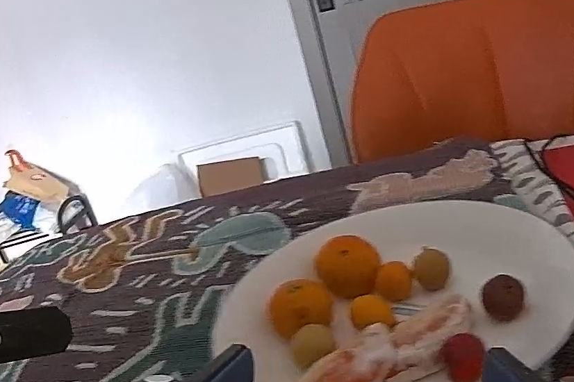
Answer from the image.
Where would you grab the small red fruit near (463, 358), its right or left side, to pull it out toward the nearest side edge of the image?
right
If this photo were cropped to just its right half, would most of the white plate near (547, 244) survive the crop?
yes
